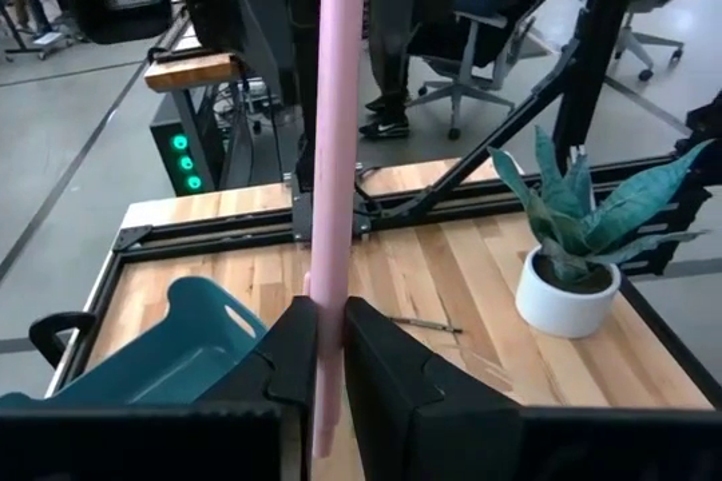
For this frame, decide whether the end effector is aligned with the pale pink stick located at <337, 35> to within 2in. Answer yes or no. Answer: No
